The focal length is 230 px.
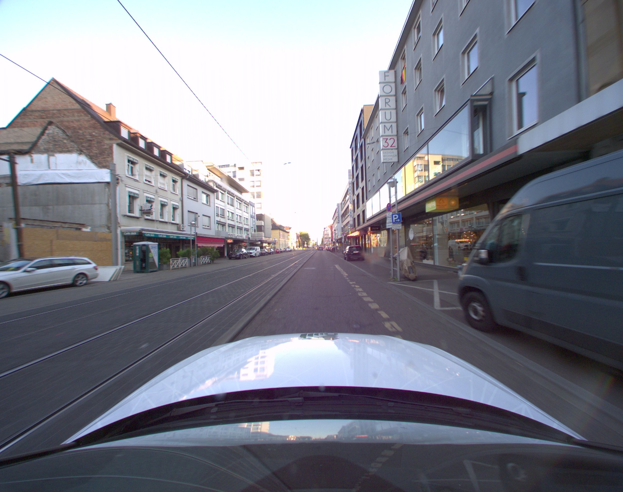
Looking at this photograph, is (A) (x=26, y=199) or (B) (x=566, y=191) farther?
(A) (x=26, y=199)

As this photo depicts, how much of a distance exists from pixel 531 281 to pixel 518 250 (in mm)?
423

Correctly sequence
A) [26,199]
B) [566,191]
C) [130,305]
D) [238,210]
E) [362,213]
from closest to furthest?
1. [566,191]
2. [130,305]
3. [26,199]
4. [362,213]
5. [238,210]

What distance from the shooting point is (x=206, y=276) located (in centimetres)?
1224

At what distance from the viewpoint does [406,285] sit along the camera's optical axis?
868cm

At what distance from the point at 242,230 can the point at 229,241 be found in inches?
393

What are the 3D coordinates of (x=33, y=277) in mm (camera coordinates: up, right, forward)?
(-1326, -11698, 9651)

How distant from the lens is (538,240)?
291cm

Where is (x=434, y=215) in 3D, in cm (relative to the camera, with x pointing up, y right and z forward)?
(163, 683, 1341)

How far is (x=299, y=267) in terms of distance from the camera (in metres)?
16.1

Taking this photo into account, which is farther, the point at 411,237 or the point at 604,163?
the point at 411,237

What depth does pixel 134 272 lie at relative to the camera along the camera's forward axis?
17.4 meters

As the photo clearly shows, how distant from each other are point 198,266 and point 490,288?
24532mm

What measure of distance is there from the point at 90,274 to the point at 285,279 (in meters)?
10.4

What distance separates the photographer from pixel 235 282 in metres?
9.85

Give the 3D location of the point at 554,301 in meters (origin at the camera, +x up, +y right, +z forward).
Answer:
(-0.67, 2.81, 2.75)

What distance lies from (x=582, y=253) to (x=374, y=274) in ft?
32.9

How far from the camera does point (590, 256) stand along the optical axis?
7.76 ft

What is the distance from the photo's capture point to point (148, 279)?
1339 centimetres

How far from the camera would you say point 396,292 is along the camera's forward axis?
763 centimetres

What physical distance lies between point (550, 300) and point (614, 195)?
1258 mm

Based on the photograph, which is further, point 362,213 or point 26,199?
point 362,213

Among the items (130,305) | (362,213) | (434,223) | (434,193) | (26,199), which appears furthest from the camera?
(362,213)
